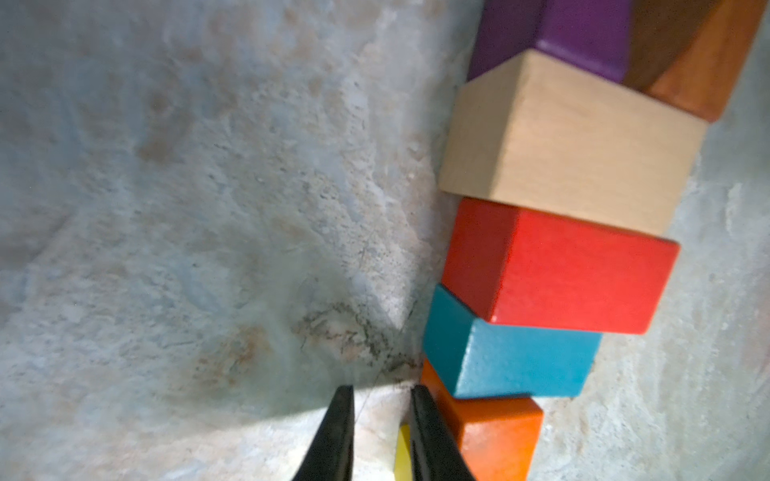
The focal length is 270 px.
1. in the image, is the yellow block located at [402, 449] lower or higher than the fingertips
Lower
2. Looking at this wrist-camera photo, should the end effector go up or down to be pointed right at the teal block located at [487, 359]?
up
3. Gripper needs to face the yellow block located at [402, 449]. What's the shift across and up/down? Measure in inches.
0.3 to the right, 1.0 down
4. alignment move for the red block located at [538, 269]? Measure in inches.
1.6 to the right, 2.0 up
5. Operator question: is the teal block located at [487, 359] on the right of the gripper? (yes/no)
Yes
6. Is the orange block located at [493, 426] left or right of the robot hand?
right
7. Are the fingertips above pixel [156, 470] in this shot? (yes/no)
Yes
